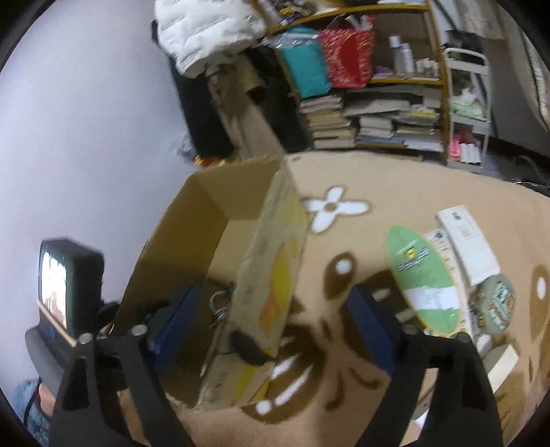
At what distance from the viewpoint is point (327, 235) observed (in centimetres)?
27.2

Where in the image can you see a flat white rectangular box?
[468, 246]

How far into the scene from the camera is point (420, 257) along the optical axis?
7.31 inches

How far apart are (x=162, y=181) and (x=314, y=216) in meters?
1.04

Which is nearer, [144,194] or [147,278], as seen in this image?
[147,278]

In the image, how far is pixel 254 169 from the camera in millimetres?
246

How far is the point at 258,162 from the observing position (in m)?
0.23

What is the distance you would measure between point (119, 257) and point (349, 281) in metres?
1.19

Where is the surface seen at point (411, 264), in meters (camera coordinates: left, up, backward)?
(-0.146, -0.039, -0.191)

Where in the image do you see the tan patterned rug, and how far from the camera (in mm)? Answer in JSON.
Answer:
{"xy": [378, 179], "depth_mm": 304}

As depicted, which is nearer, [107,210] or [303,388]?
[303,388]

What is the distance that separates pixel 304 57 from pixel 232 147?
0.57 metres

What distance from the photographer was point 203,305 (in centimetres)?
26.5

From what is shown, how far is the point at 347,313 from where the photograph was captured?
7.91 inches

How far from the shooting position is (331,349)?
0.18m

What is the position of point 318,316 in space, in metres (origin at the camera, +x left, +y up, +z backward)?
(-0.047, -0.095, -0.211)

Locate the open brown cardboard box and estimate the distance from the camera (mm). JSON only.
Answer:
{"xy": [220, 248], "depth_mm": 320}

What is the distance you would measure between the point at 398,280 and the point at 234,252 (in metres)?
0.22

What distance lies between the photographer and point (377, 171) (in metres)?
0.32
